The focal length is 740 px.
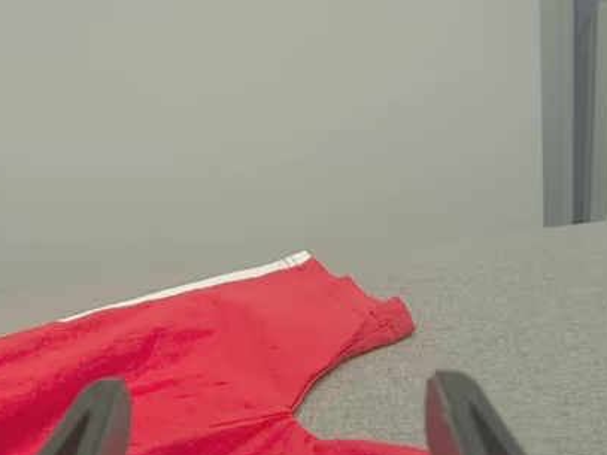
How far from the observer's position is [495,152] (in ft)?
2.586

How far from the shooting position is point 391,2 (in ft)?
2.445

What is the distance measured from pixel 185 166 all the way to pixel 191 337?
1.470 feet

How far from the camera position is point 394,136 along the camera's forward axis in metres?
0.788

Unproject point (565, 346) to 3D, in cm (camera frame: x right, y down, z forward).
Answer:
(12.4, 5.7, 35.2)

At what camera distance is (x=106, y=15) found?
2.512 feet

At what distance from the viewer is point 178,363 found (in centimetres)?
37.0

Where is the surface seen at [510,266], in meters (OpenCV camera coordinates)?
(0.124, 0.025, 0.451)

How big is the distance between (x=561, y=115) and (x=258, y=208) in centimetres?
32.5

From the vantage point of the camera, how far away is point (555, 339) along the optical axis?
14.12 inches

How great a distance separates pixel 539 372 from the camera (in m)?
0.334

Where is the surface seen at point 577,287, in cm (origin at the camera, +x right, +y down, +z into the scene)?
(15.1, 3.4, 41.2)

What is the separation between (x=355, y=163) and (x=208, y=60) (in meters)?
0.185

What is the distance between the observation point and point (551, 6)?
2.428 feet

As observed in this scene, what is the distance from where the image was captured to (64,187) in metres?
0.832

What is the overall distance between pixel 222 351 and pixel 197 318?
0.038 meters
